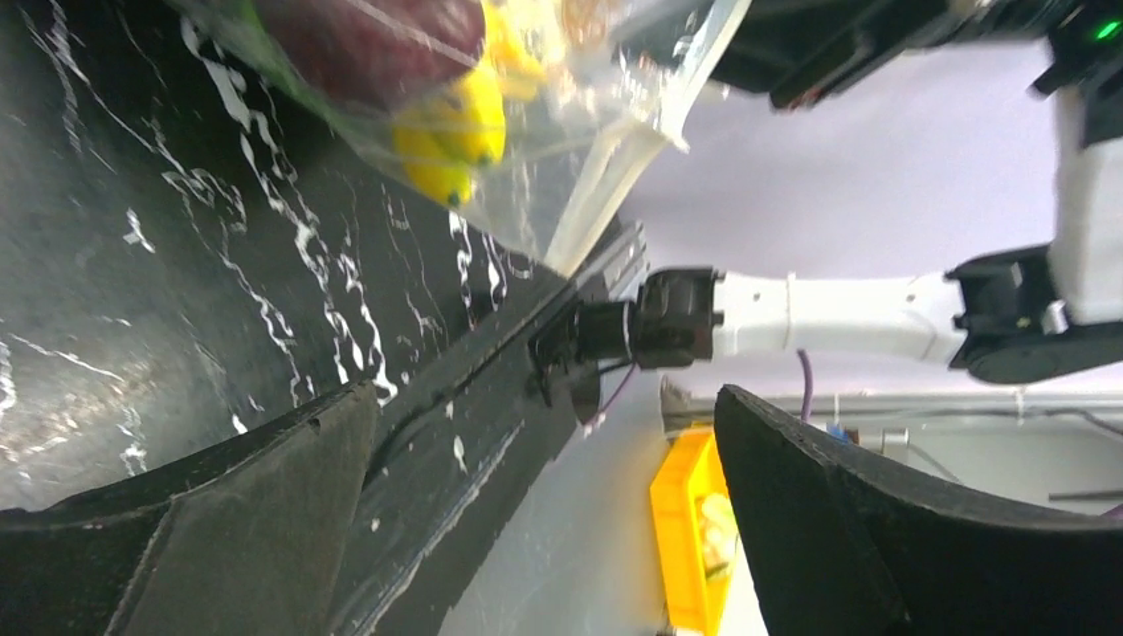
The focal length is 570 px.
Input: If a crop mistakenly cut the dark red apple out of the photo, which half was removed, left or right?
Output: left
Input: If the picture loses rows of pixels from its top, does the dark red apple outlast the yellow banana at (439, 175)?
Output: no
